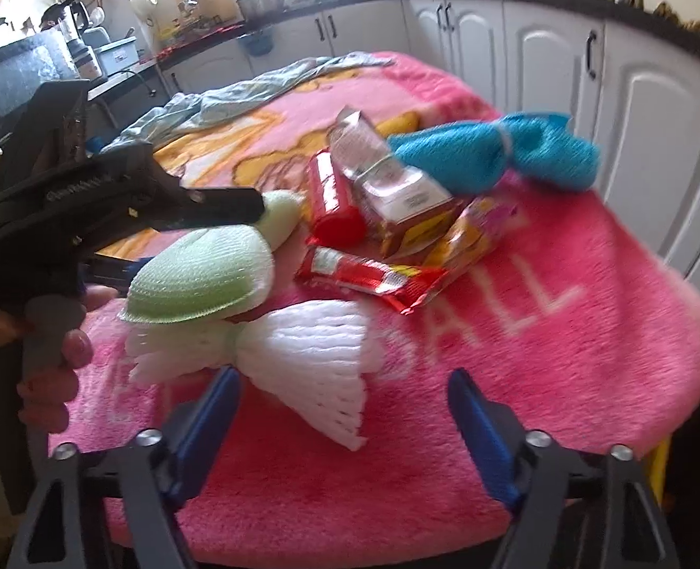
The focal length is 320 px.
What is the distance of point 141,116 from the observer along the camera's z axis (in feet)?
4.14

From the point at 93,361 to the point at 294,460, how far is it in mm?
184

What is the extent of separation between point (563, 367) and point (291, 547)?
0.14 metres

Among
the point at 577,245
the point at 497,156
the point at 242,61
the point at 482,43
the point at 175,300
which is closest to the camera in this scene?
the point at 175,300

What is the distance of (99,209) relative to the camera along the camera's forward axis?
0.08 metres

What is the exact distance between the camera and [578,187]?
0.558 ft

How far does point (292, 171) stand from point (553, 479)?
0.29 metres

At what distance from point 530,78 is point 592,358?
38.40 inches

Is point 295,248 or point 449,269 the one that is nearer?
point 449,269

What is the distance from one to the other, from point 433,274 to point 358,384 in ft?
0.15

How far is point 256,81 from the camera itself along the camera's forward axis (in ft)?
1.66

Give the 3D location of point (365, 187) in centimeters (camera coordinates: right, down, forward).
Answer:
(1.0, -5.8, 18.7)

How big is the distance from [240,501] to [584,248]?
0.23 meters

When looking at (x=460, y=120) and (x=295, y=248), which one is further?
(x=460, y=120)

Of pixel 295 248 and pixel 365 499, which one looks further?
pixel 295 248

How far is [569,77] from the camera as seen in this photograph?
0.56 meters

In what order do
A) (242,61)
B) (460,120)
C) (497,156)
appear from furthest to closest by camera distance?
(242,61)
(460,120)
(497,156)

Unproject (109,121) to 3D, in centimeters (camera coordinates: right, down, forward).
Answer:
(-126.9, -87.0, 118.8)

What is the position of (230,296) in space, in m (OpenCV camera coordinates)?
(-0.051, 0.005, 0.132)

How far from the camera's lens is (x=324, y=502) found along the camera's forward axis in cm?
11.1

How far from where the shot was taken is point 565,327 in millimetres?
133

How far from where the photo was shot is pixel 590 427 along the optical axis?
0.329 ft

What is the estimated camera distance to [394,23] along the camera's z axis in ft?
4.12
